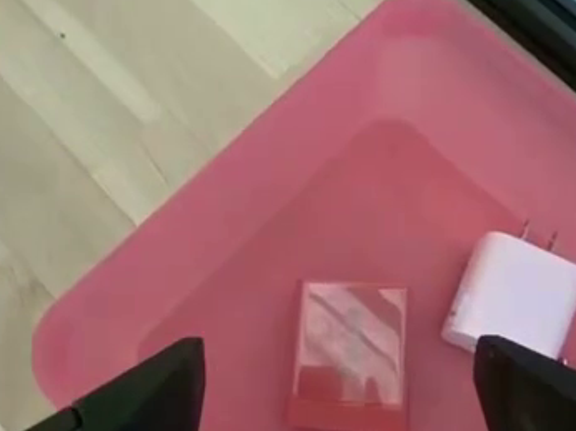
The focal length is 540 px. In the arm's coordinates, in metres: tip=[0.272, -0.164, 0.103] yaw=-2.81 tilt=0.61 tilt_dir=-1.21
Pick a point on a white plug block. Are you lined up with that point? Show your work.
White plug block: pixel (515, 293)
Going straight down, the gripper lands at: (329, 384)
Offset right in the picture ≈ 0.070 m
Offset up in the picture ≈ 0.034 m
Picture right, in the arm's axes = (cos(yaw), sin(yaw)) = (cos(-2.81), sin(-2.81)) = (-0.946, -0.326)
Picture up, in the arm's axes = (-sin(yaw), cos(yaw)) = (0.326, -0.946)
Move = offset right × picture right + offset up × picture up = 0.070 × (-0.946, -0.326) + 0.034 × (0.326, -0.946) = (-0.055, -0.055) m
Goal = tip + move = (0.272, -0.164) + (-0.055, -0.055) = (0.217, -0.219) m
Length of the move = √((-0.055)² + (-0.055)²) = 0.078 m
Lined up (within 0.02 m)? 0.078 ≥ 0.02, so no
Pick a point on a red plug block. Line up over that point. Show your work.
Red plug block: pixel (348, 358)
Going straight down, the gripper lands at: (329, 384)
Offset right in the picture ≈ 0.007 m
Offset up in the picture ≈ 0.009 m
Picture right, in the arm's axes = (cos(yaw), sin(yaw)) = (cos(-2.81), sin(-2.81)) = (-0.946, -0.326)
Picture up, in the arm's axes = (-sin(yaw), cos(yaw)) = (0.326, -0.946)
Move = offset right × picture right + offset up × picture up = 0.007 × (-0.946, -0.326) + 0.009 × (0.326, -0.946) = (-0.004, -0.011) m
Goal = tip + move = (0.272, -0.164) + (-0.004, -0.011) = (0.268, -0.175) m
Length of the move = √((-0.004)² + (-0.011)²) = 0.012 m
Lined up already (within 0.02 m)? 0.012 < 0.02, so yes
